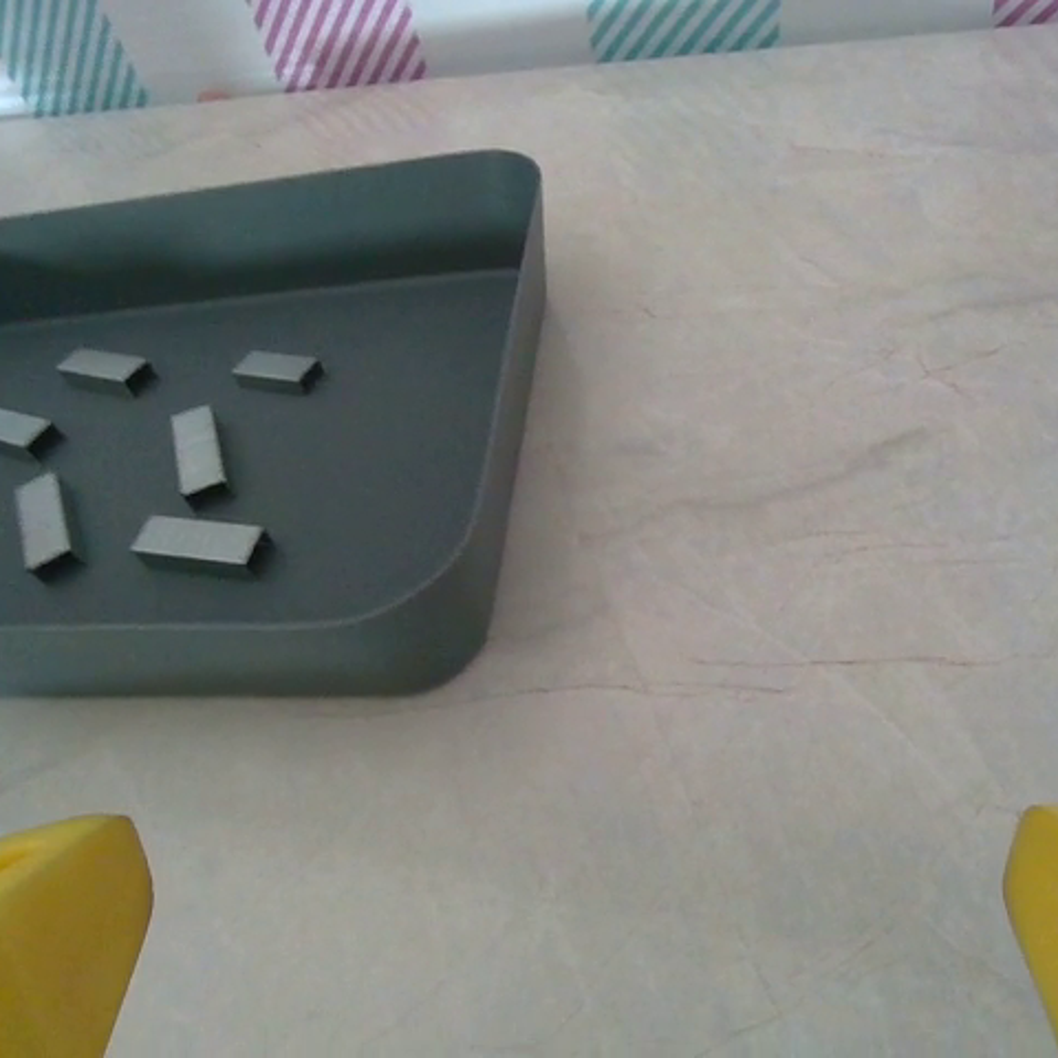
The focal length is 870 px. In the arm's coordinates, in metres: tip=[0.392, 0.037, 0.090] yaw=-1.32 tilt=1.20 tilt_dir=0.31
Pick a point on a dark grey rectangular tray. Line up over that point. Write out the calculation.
Dark grey rectangular tray: pixel (397, 274)
Going straight down, the gripper lands at: (643, 1034)
Gap right in the image ≈ -0.072 m
Gap up in the image ≈ 0.243 m
Image right, in the arm's axes = (cos(yaw), sin(yaw)) = (cos(-1.32), sin(-1.32)) = (0.248, -0.969)
Image up, in the arm's axes = (-sin(yaw), cos(yaw)) = (0.969, 0.248)
Move = gap right × image right + gap up × image up = -0.072 × (0.248, -0.969) + 0.243 × (0.969, 0.248) = (0.218, 0.130) m
Goal = tip + move = (0.392, 0.037) + (0.218, 0.130) = (0.610, 0.167) m
Length of the move = √(0.218² + 0.130²) = 0.254 m
Lined up before the move (within 0.02 m)? 0.254 ≥ 0.02, so no
